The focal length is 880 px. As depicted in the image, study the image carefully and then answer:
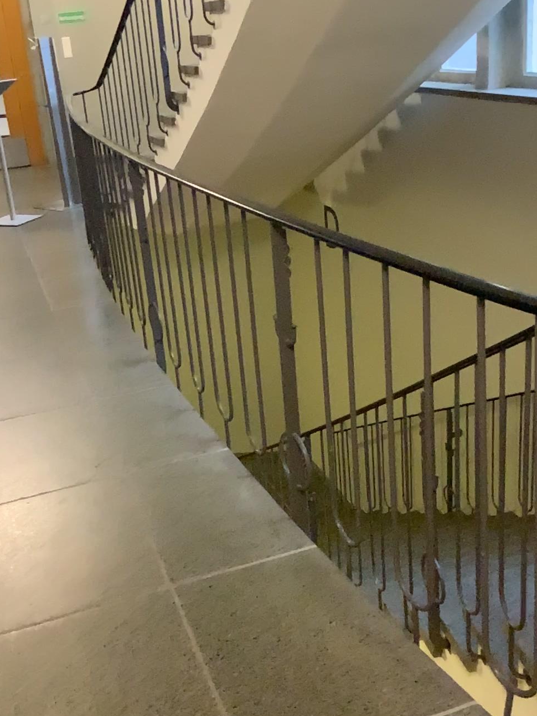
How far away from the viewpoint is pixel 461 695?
192cm

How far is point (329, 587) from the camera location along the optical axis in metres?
2.27

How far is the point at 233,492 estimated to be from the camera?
2.78 metres

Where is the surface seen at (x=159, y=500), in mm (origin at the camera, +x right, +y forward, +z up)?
(-342, 2759, -445)

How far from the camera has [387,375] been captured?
81.0 inches

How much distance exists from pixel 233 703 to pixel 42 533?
946 millimetres

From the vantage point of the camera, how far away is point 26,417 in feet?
11.2

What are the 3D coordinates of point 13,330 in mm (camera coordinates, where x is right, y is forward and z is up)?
(-1287, 4424, 139)

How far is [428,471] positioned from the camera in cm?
233

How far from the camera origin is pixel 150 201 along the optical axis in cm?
334

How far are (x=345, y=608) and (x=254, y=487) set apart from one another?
70 cm

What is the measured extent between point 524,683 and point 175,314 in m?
1.77

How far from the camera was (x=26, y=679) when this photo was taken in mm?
2039

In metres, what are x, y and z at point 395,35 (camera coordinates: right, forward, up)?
(0.65, 4.48, 1.65)

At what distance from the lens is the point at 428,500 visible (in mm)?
2357
